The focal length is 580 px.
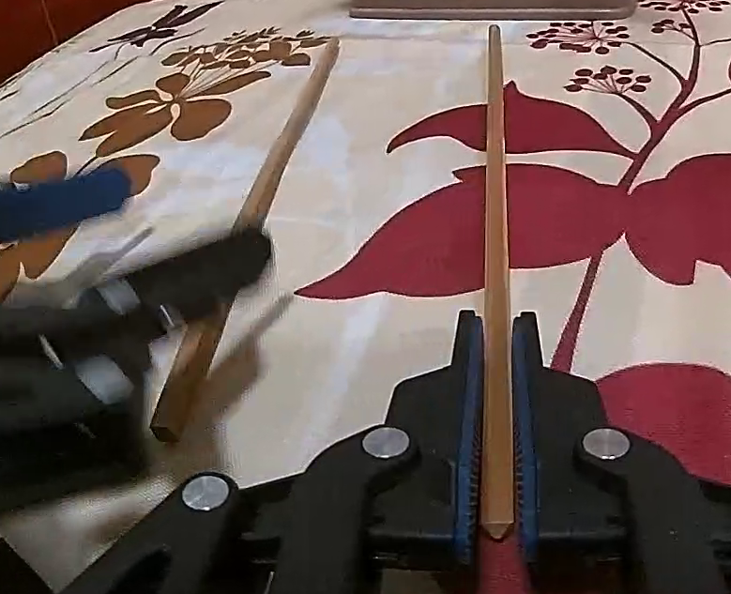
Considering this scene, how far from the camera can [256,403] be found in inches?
5.58

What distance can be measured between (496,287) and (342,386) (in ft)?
0.147

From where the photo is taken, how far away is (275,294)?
16.8 cm

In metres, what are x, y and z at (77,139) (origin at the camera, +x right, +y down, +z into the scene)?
(-0.177, -0.083, 0.308)

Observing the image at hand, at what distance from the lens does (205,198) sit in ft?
0.718

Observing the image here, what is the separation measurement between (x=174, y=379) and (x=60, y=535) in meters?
0.054

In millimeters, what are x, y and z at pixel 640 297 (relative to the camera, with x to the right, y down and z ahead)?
(67, 2, 132)

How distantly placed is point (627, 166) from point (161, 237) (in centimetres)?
16.7

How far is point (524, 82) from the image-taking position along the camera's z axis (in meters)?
0.230

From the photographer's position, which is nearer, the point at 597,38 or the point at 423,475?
the point at 423,475

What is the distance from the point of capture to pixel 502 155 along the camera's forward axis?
18.4 cm

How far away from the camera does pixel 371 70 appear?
27.2cm

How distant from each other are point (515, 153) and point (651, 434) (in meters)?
0.116

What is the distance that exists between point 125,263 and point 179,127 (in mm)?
105

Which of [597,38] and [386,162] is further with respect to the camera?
[597,38]

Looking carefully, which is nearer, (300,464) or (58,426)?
(58,426)

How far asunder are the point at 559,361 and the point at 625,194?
6.6cm

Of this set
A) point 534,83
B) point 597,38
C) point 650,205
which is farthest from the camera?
point 597,38

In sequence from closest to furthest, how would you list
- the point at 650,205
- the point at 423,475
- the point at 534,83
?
the point at 423,475, the point at 650,205, the point at 534,83

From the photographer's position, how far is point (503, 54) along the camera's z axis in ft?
0.835

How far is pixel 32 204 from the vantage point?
0.552ft

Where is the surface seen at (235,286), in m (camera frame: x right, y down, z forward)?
(-0.032, -0.002, 0.138)

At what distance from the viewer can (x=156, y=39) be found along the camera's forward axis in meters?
0.424
